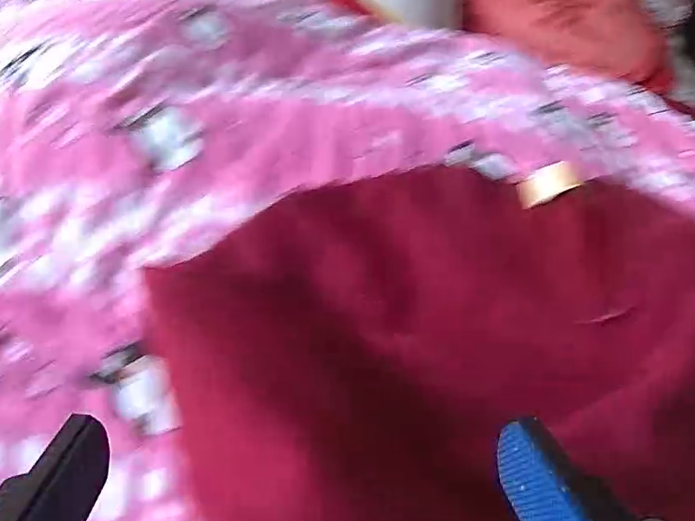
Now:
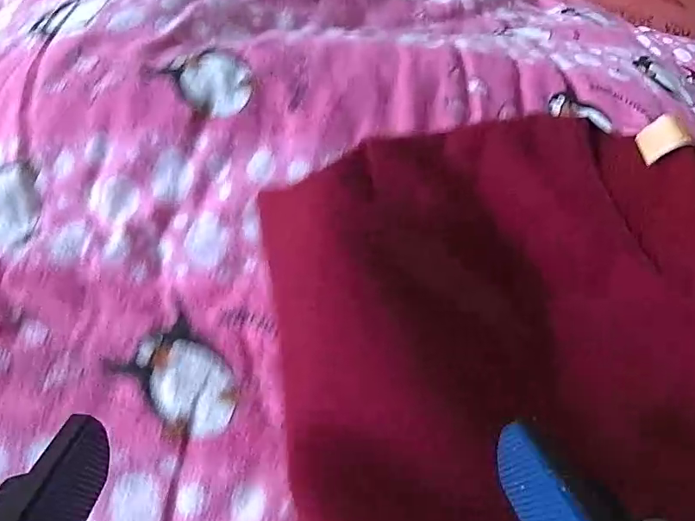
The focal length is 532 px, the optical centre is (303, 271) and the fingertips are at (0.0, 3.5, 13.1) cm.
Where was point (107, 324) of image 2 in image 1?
[81, 342]
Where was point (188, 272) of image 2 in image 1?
[147, 299]
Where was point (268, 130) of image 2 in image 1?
[211, 180]
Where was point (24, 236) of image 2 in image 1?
[5, 266]
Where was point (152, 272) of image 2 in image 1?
[116, 299]
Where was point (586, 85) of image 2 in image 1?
[490, 134]
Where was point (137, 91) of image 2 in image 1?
[99, 142]
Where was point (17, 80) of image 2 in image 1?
out of view
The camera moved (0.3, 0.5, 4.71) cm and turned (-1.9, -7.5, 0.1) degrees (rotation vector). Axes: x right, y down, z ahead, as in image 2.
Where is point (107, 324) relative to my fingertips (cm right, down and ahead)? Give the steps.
Same point in image 1: (81, 342)
Lens distortion: too large to triangulate
Depth ≈ 19.6 cm
Right of the camera ≈ -7.6 cm
Down from the camera ≈ 2.1 cm
From the fingertips = (right, down, depth) − fingertips = (-7.6, 2.1, 19.6) − (0.0, 3.5, 13.1) = (-7.6, -1.4, 6.5) cm
Between the fingers? no
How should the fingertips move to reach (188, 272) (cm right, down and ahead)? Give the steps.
Same point in image 1: (147, 299)
Lens distortion: too large to triangulate
Depth ≈ 21.0 cm
Right of the camera = (x − centre x) × depth ÷ focal length = (188 − 303) × 21.0 ÷ 532 = -4.5 cm
Down from the camera = (y − centre y) × depth ÷ focal length = (272 − 271) × 21.0 ÷ 532 = 0.0 cm
From the fingertips = (right, down, depth) − fingertips = (-4.5, 0.0, 21.0) − (0.0, 3.5, 13.1) = (-4.5, -3.5, 7.9) cm
Between the fingers? no
